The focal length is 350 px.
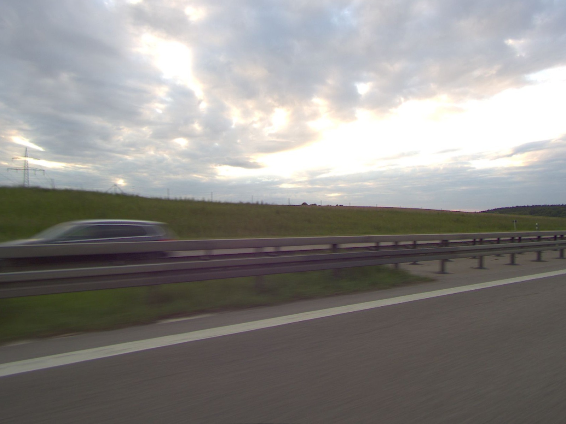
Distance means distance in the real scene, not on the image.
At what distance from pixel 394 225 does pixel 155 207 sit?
2485 cm

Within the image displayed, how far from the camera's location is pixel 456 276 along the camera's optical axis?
30.5 feet

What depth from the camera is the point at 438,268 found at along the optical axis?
11.5 m

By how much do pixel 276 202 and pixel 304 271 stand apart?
3475 centimetres

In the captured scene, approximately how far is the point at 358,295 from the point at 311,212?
30775mm

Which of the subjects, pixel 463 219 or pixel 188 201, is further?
pixel 463 219

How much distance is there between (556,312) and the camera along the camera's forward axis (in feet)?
19.3

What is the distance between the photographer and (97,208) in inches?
978

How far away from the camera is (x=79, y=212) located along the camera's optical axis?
78.6ft

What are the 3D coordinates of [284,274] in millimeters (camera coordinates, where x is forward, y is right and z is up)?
(6620, 25, -1133)

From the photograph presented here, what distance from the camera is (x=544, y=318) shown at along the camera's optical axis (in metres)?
5.49

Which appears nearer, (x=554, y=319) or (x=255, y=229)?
(x=554, y=319)

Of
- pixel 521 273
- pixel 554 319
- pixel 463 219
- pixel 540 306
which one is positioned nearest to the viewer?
pixel 554 319

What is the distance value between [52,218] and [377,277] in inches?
840

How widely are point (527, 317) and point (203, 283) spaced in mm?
5470

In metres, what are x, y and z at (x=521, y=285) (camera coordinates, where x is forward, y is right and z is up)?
(8.06, 5.32, -1.59)

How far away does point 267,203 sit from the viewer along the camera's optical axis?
41.1 m

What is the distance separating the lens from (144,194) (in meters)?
31.8

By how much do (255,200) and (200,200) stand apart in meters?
6.68

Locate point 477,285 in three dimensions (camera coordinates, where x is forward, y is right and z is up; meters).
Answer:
(8.12, 4.39, -1.61)

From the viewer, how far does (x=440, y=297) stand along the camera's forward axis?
6.64 meters

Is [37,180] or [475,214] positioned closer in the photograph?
[37,180]

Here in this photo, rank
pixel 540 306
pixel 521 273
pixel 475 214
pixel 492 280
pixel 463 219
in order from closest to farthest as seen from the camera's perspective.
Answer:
pixel 540 306 < pixel 492 280 < pixel 521 273 < pixel 463 219 < pixel 475 214
